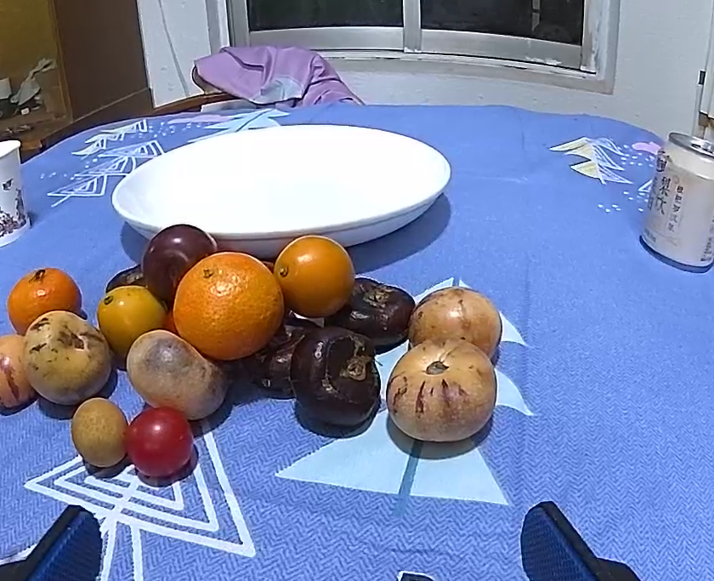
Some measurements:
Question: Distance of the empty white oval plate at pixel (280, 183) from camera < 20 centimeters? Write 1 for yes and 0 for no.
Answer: 0

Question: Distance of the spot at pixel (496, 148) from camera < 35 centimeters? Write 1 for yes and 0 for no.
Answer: 0

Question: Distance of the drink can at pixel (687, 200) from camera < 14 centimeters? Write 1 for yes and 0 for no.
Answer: 0

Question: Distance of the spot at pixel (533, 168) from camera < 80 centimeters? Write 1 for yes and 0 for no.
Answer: 1

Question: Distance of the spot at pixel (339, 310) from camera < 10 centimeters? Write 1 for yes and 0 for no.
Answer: 0

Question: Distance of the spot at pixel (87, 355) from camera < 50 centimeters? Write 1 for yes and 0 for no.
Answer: 1

